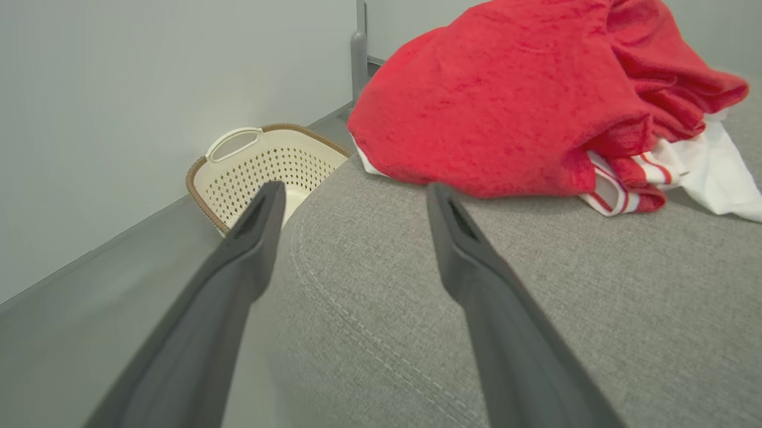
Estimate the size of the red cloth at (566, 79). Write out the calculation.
Real size ≈ 22.4 cm
Endpoints: (389, 175), (674, 22)
Size in pixels = √((674 − 389)² + (175 − 22)²) = 323 px
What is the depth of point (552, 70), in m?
0.211
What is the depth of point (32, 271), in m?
0.492
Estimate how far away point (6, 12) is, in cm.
36.2
